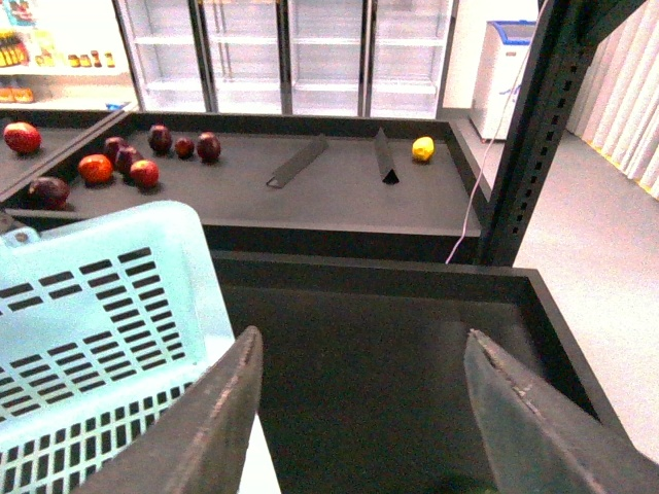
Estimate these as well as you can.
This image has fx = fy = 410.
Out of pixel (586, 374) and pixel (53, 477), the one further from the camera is pixel (586, 374).
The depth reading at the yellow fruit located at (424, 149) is 132.8cm.
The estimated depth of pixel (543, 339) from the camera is 70.4cm.
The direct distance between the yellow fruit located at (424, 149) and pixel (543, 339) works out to 79.1cm.
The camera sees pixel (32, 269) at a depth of 31.1cm.
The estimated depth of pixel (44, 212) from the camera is 94.1cm.
